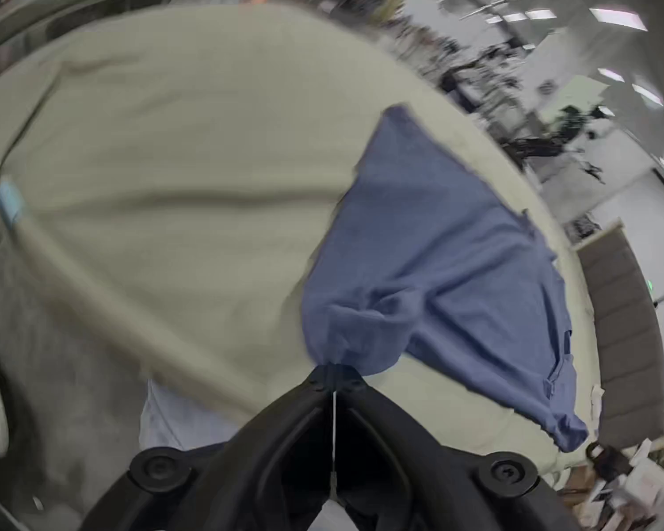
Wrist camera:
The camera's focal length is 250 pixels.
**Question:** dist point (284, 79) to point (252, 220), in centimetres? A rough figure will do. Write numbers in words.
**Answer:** Twenty-eight centimetres

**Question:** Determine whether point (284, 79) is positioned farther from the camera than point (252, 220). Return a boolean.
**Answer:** True

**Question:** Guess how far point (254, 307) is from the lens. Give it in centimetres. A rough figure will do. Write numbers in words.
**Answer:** Seventeen centimetres

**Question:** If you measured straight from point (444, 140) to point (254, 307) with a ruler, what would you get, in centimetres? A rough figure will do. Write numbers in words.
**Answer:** Fifty-four centimetres

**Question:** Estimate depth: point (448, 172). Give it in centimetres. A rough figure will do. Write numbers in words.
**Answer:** Thirty-eight centimetres

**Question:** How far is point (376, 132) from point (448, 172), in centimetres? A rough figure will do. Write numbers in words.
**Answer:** Fourteen centimetres

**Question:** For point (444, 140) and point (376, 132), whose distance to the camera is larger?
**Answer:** Point (444, 140)

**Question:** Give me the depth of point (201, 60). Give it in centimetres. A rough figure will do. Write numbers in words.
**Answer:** Twenty-six centimetres

